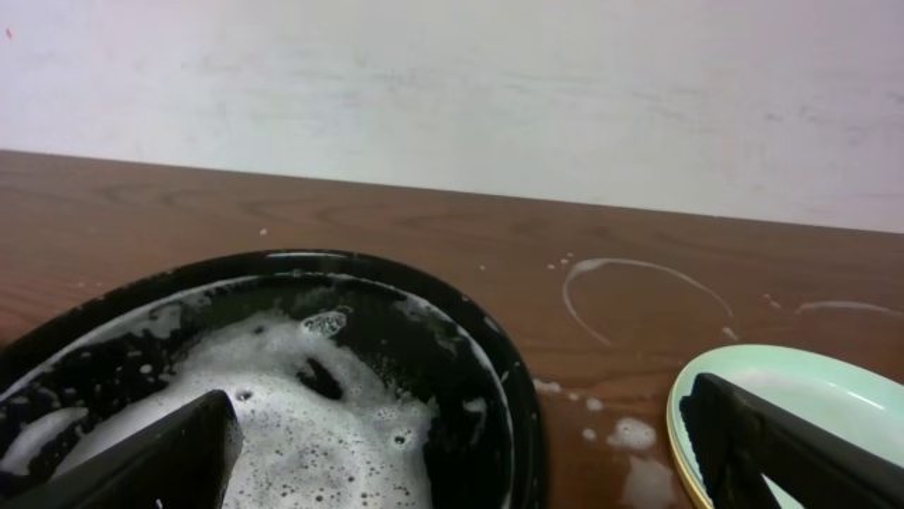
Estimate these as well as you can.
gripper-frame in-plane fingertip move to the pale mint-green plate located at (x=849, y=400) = right: 27.8 centimeters / down: 15.3 centimeters
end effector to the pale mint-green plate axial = 17.5 centimeters
